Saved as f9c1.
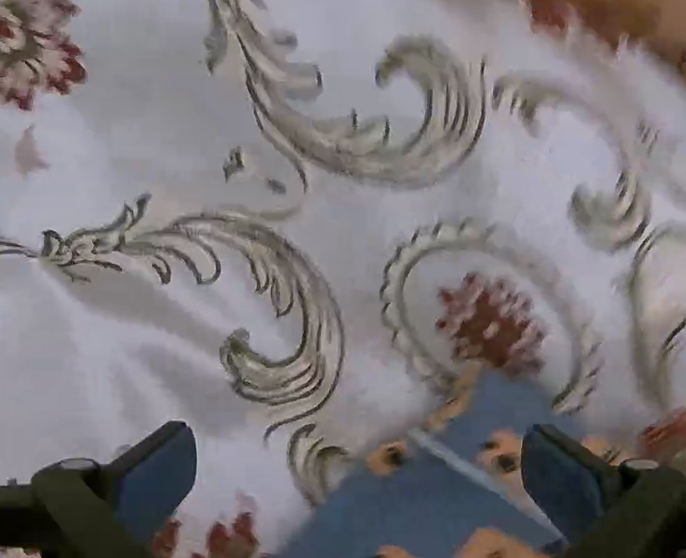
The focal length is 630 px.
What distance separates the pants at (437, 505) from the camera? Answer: approximately 7.9 inches
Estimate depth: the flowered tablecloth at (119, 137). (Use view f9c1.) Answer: approximately 9.2 inches
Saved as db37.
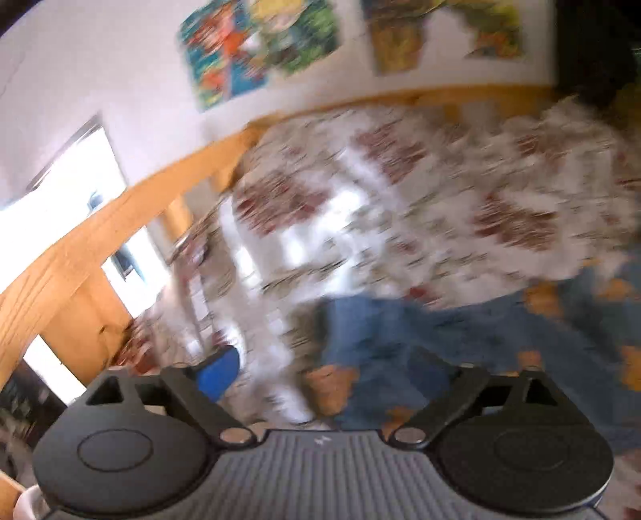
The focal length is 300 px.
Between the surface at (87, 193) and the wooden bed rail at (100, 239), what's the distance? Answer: approximately 46.7 inches
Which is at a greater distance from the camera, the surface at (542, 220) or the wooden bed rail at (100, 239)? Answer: the surface at (542, 220)
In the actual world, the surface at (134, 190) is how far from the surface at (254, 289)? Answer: approximately 9.3 inches
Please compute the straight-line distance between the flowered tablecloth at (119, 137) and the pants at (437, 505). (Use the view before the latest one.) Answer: approximately 7.3 inches
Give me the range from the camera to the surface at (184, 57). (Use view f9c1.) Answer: approximately 8.8 inches
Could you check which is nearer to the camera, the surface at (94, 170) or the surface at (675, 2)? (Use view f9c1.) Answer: the surface at (94, 170)
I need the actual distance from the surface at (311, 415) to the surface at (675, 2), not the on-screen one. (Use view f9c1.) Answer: approximately 11.3 inches
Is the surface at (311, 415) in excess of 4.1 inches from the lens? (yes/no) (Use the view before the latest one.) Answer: yes
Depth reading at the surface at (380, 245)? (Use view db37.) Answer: approximately 15.1 inches
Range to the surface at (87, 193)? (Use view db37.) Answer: approximately 40.3 inches
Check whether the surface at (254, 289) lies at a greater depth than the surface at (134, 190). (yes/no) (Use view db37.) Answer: no
